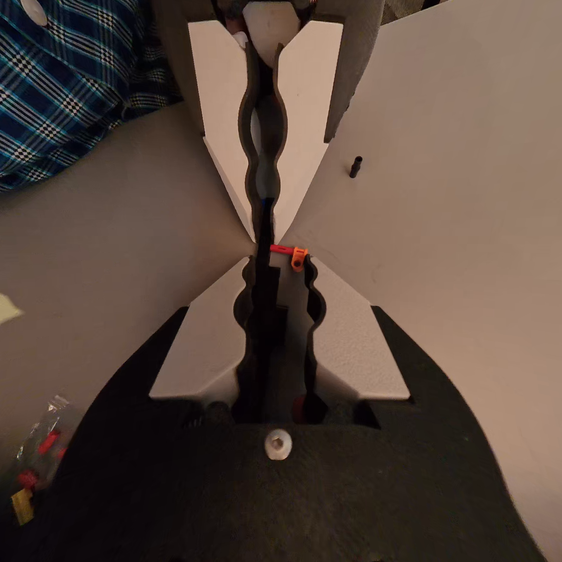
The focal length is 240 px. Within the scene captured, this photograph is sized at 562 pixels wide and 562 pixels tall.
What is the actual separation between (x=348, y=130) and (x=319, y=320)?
0.158 meters

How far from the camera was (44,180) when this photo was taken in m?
0.180

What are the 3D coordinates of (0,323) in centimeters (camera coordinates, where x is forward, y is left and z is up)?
(15.8, 18.8, -2.8)

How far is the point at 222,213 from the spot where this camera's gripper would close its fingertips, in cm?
5.6

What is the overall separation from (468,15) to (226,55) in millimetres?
231

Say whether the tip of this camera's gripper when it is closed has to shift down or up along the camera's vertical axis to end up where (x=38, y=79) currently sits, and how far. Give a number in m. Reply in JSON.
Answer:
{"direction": "up", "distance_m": 0.092}

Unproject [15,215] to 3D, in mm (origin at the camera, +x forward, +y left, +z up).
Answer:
(175, 197, 49)

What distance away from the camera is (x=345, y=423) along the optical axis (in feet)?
0.185

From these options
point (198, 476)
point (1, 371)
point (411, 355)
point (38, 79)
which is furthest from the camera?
point (1, 371)

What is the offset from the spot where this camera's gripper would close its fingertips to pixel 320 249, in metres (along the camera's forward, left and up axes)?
(0.006, -0.026, 0.006)

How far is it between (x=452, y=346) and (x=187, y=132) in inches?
9.33

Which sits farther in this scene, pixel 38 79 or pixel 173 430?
pixel 38 79

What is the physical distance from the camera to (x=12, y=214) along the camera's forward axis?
0.575 feet

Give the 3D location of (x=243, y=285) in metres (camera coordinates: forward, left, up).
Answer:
(0.104, 0.016, -0.002)

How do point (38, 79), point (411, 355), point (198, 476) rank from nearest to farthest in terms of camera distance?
point (198, 476), point (411, 355), point (38, 79)

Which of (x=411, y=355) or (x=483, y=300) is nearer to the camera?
(x=411, y=355)

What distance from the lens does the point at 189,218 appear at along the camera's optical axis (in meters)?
0.168

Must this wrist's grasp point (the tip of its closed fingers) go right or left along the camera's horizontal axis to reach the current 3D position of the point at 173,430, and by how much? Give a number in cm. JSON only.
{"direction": "left", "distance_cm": 2.6}

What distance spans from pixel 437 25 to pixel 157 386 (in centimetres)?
31.3

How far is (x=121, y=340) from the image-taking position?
15.2cm

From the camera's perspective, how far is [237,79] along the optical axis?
0.105m

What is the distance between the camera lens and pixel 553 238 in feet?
0.494

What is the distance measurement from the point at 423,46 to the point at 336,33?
6.22 inches

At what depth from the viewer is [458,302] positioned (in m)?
0.146

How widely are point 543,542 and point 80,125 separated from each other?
34.6cm

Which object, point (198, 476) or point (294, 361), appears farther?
point (294, 361)

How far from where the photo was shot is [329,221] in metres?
0.162
